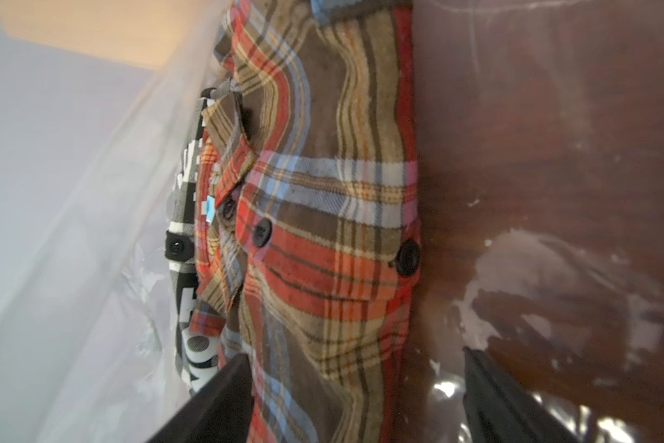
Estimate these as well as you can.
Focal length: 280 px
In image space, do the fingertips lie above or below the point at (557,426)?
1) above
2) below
1
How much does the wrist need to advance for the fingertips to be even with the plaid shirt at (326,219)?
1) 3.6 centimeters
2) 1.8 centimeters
2
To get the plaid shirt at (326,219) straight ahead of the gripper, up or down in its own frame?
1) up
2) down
1
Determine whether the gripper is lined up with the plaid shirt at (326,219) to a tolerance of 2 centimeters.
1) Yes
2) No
2
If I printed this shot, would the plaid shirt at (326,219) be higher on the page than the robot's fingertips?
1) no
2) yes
2
